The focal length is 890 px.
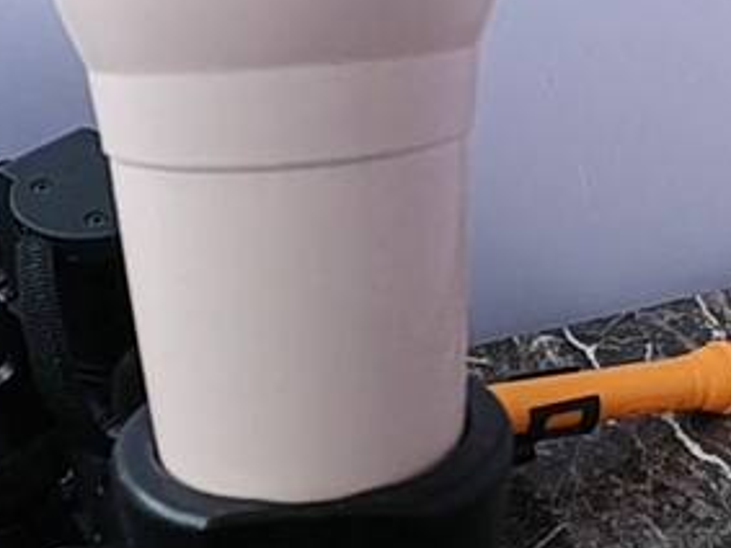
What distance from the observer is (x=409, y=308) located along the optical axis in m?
0.078

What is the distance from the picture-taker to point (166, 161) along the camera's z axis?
7.2cm

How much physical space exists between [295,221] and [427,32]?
19mm

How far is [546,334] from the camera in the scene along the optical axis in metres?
0.692

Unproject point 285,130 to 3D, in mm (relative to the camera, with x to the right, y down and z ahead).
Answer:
(-6, -11, 69)

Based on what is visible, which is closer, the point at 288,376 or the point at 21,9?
the point at 288,376

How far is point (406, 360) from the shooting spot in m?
0.080

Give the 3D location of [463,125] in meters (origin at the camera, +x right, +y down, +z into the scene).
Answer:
(0.009, -0.013, 0.078)

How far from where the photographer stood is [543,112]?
67.6 centimetres

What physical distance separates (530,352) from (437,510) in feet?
1.987

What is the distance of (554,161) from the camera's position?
695mm

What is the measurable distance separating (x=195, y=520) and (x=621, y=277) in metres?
0.713

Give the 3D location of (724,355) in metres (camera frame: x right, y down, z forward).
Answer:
(0.236, 0.050, 0.547)

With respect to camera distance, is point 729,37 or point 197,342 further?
point 729,37

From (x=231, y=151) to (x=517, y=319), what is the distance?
698 millimetres

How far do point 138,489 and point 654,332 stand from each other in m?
0.634

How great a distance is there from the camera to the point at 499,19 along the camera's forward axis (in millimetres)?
639

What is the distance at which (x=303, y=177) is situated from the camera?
7.1 cm

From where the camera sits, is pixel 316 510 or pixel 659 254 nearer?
pixel 316 510

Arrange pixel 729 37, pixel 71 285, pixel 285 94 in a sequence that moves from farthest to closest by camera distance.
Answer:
pixel 729 37, pixel 71 285, pixel 285 94

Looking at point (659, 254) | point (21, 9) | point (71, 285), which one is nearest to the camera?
point (71, 285)

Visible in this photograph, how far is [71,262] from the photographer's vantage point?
0.226 meters
